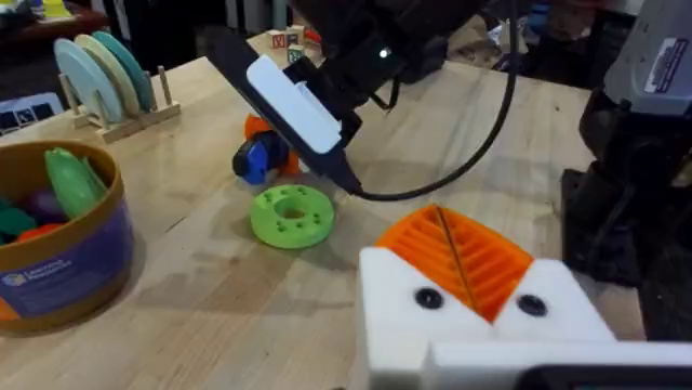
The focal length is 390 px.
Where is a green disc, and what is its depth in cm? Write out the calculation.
Pixel: (292, 212)
Endpoints: (250, 217), (333, 217)
Span in the image = 333 − 250 = 83 px
Real span ≈ 8.5 cm
Distance = focal length × real span ÷ span in the image = 390 × 8.5 ÷ 83 = 39.9 cm
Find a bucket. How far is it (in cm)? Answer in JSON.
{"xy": [66, 267], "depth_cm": 27.5}
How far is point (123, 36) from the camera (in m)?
2.386
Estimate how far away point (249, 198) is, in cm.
45.7
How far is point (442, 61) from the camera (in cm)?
88.1
